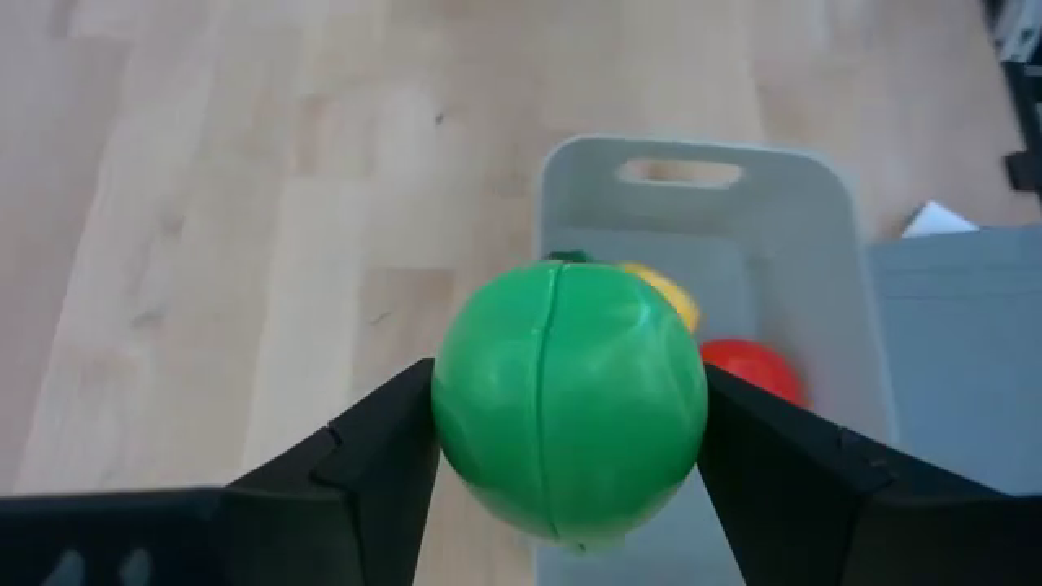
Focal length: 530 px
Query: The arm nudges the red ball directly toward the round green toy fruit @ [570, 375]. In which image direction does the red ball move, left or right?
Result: Left.
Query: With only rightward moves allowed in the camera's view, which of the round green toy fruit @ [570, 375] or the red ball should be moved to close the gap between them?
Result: The round green toy fruit.
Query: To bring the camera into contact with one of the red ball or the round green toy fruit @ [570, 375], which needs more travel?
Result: The red ball.
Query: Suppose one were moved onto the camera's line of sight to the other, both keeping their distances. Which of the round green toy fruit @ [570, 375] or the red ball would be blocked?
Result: The red ball.
